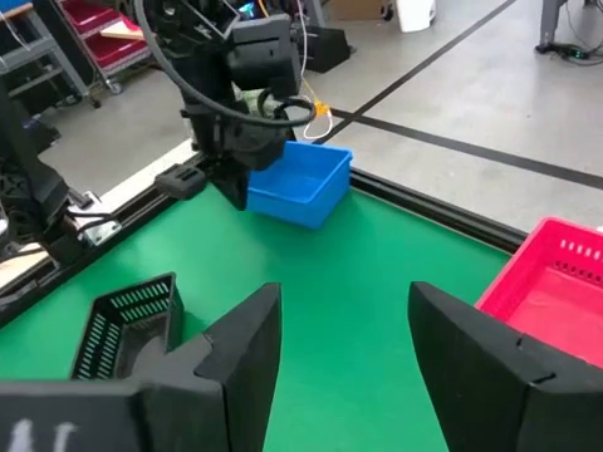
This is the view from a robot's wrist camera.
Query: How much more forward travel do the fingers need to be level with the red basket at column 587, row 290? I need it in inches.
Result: 9.4
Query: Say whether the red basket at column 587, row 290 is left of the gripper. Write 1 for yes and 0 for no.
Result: 0
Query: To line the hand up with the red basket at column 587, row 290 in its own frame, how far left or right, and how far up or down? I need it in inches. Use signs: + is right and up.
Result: 9.9, -5.1
